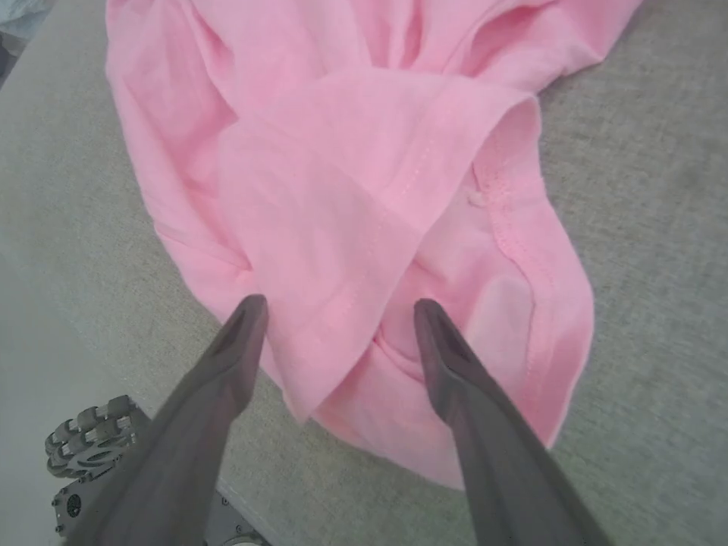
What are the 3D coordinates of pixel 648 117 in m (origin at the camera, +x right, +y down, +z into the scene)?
(0.084, -0.046, 0.116)

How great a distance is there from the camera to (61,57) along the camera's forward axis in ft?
0.922

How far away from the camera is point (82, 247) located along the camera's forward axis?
7.65 inches

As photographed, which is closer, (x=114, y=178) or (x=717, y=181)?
(x=717, y=181)

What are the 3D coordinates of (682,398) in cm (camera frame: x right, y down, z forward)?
(8.2, 3.3, 10.3)

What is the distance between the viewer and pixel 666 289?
10.8 cm

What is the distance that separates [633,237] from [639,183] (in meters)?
0.015

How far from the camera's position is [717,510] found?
0.315ft

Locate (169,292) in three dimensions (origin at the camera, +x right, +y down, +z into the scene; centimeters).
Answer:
(-9.1, 0.9, 16.5)

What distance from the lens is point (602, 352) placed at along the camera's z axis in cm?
11.1

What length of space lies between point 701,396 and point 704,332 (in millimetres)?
16

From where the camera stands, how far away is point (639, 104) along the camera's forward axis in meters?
0.118

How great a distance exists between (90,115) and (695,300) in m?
0.319

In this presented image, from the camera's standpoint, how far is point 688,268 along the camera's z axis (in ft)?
0.342

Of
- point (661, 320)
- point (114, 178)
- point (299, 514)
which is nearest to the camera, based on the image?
point (661, 320)

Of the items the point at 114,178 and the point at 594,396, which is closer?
the point at 594,396

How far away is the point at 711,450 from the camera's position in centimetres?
9.9

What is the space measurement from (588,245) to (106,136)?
0.259 m

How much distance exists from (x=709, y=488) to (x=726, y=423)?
0.017 m

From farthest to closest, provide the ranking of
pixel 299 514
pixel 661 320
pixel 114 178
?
pixel 114 178 > pixel 299 514 > pixel 661 320

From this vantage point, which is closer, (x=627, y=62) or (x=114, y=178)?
(x=627, y=62)

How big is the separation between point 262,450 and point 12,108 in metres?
0.375

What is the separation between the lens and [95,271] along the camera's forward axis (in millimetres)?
185
